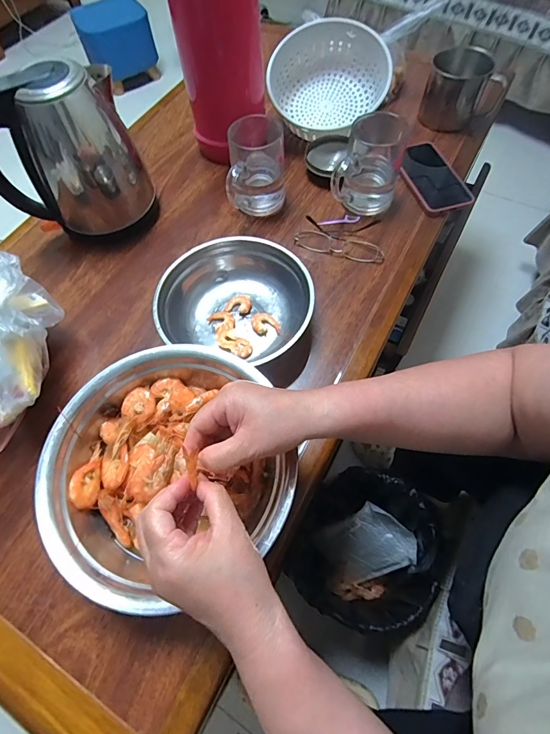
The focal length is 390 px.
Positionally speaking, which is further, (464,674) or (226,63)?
(226,63)

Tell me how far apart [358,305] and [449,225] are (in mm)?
499

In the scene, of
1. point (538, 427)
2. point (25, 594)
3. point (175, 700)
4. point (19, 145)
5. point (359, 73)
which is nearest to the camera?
point (538, 427)

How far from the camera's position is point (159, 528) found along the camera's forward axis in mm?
273

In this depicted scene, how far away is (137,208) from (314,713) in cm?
64.5

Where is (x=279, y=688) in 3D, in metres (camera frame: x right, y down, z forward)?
(0.003, 0.206, 0.253)

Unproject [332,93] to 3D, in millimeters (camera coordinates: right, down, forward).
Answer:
(106, -509, 711)

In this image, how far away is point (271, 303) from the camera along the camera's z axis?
549 millimetres

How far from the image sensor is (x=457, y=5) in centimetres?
127.3

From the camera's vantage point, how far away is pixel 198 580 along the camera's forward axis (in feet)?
0.860

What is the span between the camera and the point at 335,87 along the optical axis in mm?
710

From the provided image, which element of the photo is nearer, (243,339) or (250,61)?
(243,339)

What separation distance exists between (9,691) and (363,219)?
713 mm

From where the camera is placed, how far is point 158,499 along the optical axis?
0.939ft

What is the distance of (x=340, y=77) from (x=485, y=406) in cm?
67.9

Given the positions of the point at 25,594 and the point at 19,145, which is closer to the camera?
the point at 25,594

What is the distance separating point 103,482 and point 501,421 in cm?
40.0

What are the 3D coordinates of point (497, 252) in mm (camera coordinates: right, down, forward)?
(663, -342, 1163)

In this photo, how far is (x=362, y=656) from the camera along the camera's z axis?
760 millimetres

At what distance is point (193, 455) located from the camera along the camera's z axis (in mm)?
307

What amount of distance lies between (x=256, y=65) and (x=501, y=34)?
1.148m

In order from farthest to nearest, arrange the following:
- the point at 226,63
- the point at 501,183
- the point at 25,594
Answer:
the point at 501,183, the point at 226,63, the point at 25,594

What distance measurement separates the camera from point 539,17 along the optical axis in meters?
1.194
